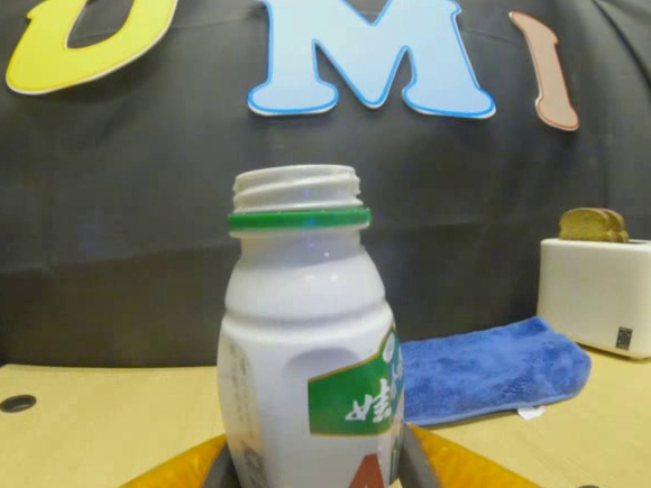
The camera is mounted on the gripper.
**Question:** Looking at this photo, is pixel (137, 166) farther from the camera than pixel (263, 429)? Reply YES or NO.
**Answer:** YES

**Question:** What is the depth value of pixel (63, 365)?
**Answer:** 42 centimetres

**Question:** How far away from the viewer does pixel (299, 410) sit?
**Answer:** 8 centimetres

